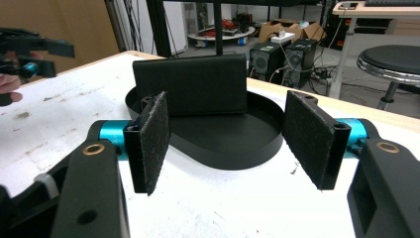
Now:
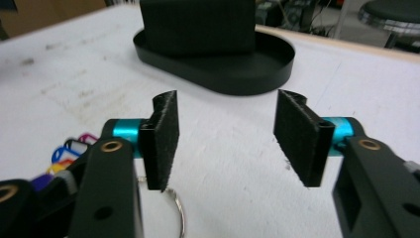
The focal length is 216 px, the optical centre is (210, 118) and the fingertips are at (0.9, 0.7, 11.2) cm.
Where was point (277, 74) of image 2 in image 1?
[269, 146]
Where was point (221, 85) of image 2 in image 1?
[207, 158]
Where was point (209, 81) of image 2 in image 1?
[195, 152]
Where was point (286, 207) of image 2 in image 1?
out of view
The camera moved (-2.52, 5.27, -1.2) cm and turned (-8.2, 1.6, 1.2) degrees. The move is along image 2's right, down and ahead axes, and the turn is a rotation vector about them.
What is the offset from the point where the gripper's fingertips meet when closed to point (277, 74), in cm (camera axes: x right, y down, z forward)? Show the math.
Match in image 1: (269, 146)
Lens distortion: small
Without the rotation = (269, 146) rotated by (8.2, -1.6, -1.2) degrees = (262, 114)
Parallax in y = 114 - 74 = 40 px
Pixels from centre = 114 - 118 = -4 px
Depth = (focal length * move down - pixels from centre * move ahead) / parallax = (216 * 5.27 - (-4) * (-1.2)) / 40 = (1138.32 - 4.8) / 40 = 1133.52 / 40 = 28.3 cm
Right of the camera: about 8.9 cm
Down from the camera: about -5.8 cm
Offset = (right, down, depth) - fingertips = (8.9, -5.8, 28.3) - (0.9, 0.7, 11.2) = (8.0, -6.5, 17.1) cm
Would the fingertips close on that exact spot? no
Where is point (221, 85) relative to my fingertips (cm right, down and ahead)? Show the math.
Match in image 1: (207, 158)
Lens distortion: small
Without the rotation = (207, 158) rotated by (8.2, -1.6, -1.2) degrees = (202, 127)
Parallax in y = 127 - 85 = 42 px
Pixels from centre = 127 - 118 = 9 px
Depth = (focal length * move down - pixels from centre * move ahead) / parallax = (216 * 5.27 - 9 * (-1.2)) / 42 = (1138.32 - (-10.8)) / 42 = 1149.12 / 42 = 27.4 cm
Right of the camera = (x - centre x) * depth / focal length = (221 - 210) * 27.4 / 216 = 1.4 cm
Down from the camera = (y - centre y) * depth / focal length = (85 - 118) * 27.4 / 216 = -4.2 cm
Offset = (right, down, depth) - fingertips = (1.4, -4.2, 27.4) - (0.9, 0.7, 11.2) = (0.5, -4.9, 16.2) cm
Would the fingertips close on that exact spot? no
